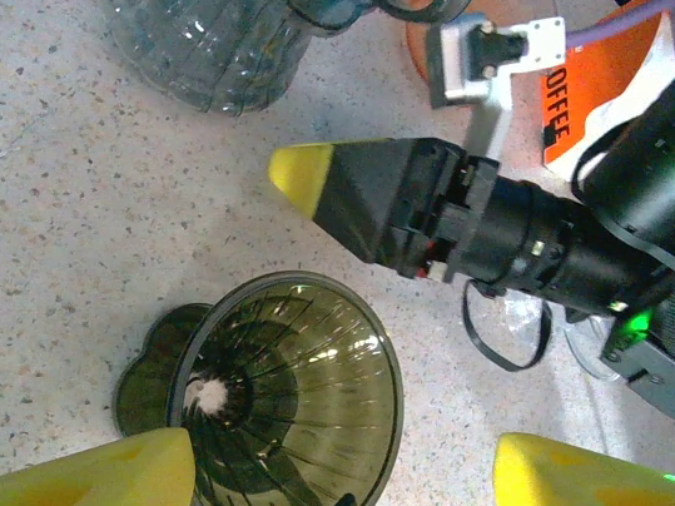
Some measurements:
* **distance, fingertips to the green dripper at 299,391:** 14.3 centimeters.
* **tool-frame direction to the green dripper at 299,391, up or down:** Down.
